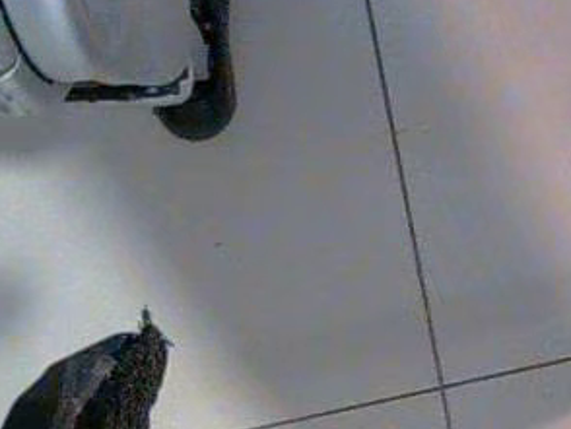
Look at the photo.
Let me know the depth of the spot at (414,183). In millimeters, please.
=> Approximately 620 millimeters.
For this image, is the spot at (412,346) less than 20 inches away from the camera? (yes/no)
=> no
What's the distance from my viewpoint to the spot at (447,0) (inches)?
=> Approximately 22.7 inches.
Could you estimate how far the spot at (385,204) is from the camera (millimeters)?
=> I'd estimate 625 millimeters.
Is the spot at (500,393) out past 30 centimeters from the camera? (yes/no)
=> yes
